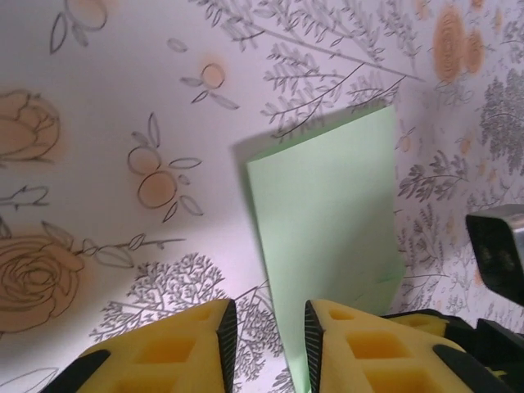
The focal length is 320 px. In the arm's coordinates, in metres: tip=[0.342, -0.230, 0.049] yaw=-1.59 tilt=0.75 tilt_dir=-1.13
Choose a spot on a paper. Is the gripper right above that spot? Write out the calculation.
Paper: at (327, 220)
Spot straight below the gripper: (213, 279)
Gap right in the picture: about 0.064 m
Gap up in the picture: about 0.012 m
Picture right, in the arm's axes = (cos(yaw), sin(yaw)) = (cos(-1.59), sin(-1.59)) = (-0.019, -1.000)
Picture up, in the arm's axes = (-sin(yaw), cos(yaw)) = (1.000, -0.019)
Move = gap right * picture right + gap up * picture up = 0.064 * (-0.019, -1.000) + 0.012 * (1.000, -0.019) = (0.011, -0.064) m
Goal = tip + move = (0.342, -0.230) + (0.011, -0.064) = (0.353, -0.294) m
Distance to move = sqrt(0.011^2 + (-0.064)^2) = 0.065 m
Lined up (within 0.02 m)? 0.065 >= 0.02, so no
